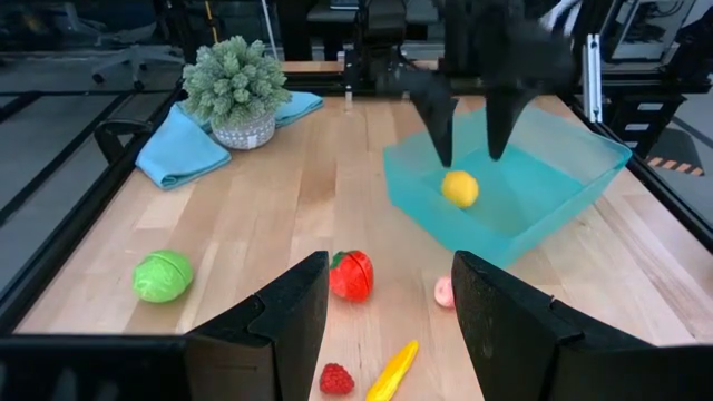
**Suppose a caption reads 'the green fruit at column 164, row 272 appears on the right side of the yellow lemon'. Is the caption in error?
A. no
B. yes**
B

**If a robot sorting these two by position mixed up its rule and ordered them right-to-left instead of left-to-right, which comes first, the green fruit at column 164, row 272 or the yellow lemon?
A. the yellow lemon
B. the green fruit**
A

